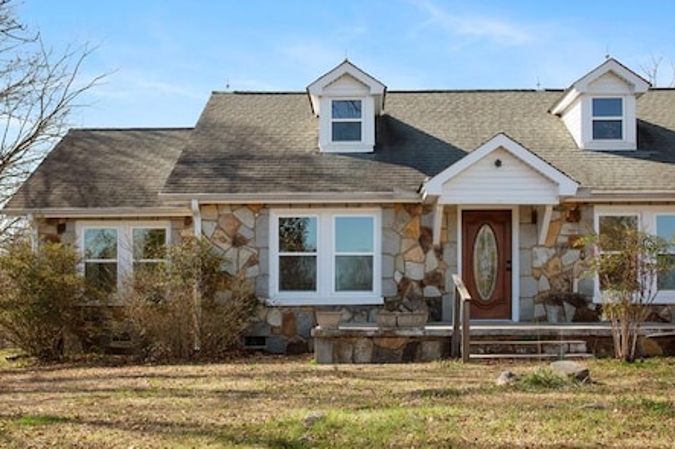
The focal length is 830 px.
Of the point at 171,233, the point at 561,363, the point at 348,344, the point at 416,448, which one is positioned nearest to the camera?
the point at 416,448

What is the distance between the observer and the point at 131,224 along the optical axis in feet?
51.9

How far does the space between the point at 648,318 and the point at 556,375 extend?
562 centimetres

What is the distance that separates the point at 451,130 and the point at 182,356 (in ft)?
23.4

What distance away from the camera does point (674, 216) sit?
1496cm

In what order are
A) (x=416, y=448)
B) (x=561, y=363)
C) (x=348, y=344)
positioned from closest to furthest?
(x=416, y=448) < (x=561, y=363) < (x=348, y=344)

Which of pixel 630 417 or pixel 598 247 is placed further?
pixel 598 247

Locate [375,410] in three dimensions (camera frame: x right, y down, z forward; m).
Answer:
(0.38, 1.88, 8.49)

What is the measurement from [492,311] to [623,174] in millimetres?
3413

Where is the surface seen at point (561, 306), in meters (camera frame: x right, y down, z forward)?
(3.93, 1.44, 14.72)

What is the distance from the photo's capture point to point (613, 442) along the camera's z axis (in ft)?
23.2

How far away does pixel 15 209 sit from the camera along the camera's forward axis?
50.2 ft

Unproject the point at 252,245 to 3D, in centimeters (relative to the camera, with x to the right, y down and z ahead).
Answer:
(-153, 38, 1494)

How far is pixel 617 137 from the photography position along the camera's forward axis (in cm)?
1618

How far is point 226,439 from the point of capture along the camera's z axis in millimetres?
7472

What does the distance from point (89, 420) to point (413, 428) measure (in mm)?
3306

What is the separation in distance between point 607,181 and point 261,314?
6.56 meters

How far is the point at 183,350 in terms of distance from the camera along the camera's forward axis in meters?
13.7

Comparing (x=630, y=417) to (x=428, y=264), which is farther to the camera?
(x=428, y=264)

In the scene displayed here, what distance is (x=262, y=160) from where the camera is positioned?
620 inches

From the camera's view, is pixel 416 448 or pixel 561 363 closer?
pixel 416 448

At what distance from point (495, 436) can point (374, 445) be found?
1095 millimetres

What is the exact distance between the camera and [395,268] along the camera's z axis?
585 inches
